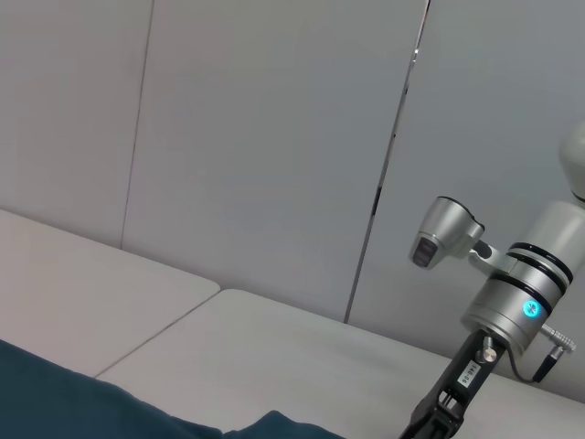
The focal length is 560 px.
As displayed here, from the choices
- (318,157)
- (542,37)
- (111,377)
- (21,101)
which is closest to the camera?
(111,377)

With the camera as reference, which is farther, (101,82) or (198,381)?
(101,82)

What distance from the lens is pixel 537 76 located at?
2.283 feet

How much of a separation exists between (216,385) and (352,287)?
0.976 feet

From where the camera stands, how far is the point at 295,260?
2.739 ft

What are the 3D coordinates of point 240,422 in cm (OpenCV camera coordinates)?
(-4.4, 19.0, 53.5)

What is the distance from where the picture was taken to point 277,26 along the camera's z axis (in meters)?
0.78

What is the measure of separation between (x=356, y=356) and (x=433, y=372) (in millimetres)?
100

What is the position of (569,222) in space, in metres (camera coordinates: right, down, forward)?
(0.250, 0.000, 0.497)

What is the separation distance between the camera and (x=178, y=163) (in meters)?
0.86

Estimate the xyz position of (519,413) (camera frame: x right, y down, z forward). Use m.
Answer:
(0.272, 0.223, 0.657)

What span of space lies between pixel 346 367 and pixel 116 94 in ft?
1.76

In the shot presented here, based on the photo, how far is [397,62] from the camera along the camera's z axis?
74.0 cm

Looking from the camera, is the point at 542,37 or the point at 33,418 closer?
the point at 33,418

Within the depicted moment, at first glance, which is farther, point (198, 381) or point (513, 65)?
point (513, 65)

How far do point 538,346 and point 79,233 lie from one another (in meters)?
0.72

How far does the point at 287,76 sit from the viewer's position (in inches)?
30.87

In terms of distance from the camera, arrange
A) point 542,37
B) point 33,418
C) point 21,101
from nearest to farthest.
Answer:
1. point 33,418
2. point 542,37
3. point 21,101

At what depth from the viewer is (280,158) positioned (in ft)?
2.66

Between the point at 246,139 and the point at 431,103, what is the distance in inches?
10.47

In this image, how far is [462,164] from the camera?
74.1cm

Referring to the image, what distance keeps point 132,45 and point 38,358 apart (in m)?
0.49

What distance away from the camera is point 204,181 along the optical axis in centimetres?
85.3
